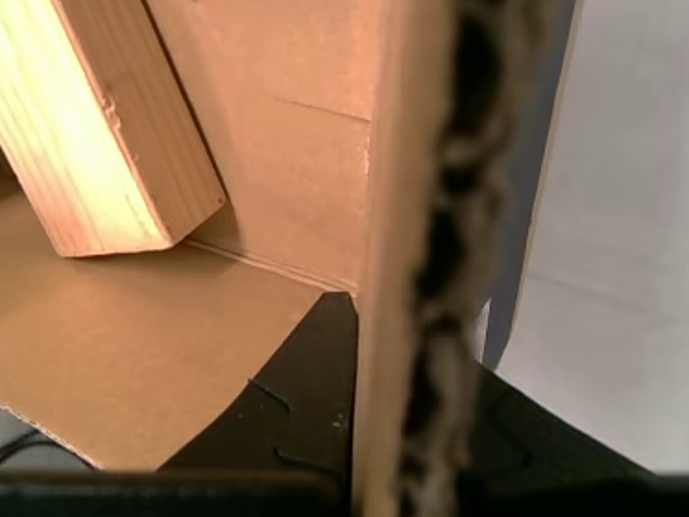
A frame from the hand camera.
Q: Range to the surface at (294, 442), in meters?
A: ~0.063 m
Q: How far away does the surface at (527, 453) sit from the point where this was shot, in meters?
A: ~0.063 m
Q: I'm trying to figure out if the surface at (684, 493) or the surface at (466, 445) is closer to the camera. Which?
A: the surface at (684, 493)
